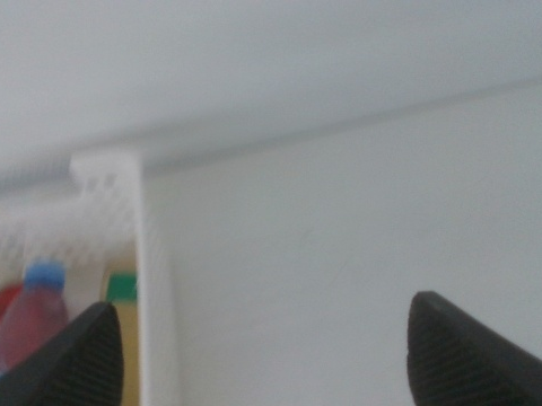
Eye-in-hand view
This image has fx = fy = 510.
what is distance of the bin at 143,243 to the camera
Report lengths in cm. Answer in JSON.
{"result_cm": 37.5}
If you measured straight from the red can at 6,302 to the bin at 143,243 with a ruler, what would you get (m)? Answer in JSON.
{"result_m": 0.179}
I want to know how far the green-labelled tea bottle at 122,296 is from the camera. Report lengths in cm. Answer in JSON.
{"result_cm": 46.8}
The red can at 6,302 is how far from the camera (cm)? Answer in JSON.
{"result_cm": 45.7}
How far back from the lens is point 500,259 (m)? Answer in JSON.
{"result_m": 0.472}
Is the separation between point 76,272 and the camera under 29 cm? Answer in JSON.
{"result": false}
